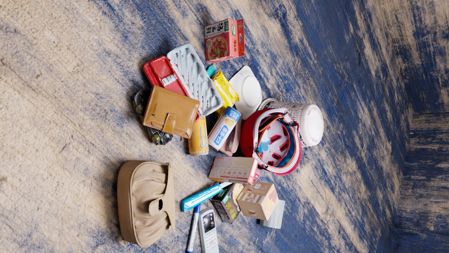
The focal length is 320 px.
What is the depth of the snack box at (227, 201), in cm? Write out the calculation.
Edge pixels: (232, 183), (232, 223)
Actual size ≈ 13.0 cm
Size in the image = 223 - 183 = 40 px
Depth = focal length × actual size / size in the image = 320 × 13.0 / 40 = 104.0 cm
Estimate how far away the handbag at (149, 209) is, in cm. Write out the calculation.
Edge pixels: (141, 160), (144, 247)
Actual size ≈ 21.2 cm
Size in the image = √((144 - 141)² + (247 - 160)²) = 87 px
Depth = focal length × actual size / size in the image = 320 × 21.2 / 87 = 78.0 cm
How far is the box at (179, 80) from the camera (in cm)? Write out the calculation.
Edge pixels: (169, 51), (205, 116)
Actual size ≈ 20.0 cm
Size in the image = √((205 - 169)² + (116 - 51)²) = 74 px
Depth = focal length × actual size / size in the image = 320 × 20.0 / 74 = 86.5 cm
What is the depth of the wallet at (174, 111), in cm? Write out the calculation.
Edge pixels: (147, 104), (195, 119)
Actual size ≈ 13.0 cm
Size in the image = √((195 - 147)² + (119 - 104)²) = 50 px
Depth = focal length × actual size / size in the image = 320 × 13.0 / 50 = 83.2 cm
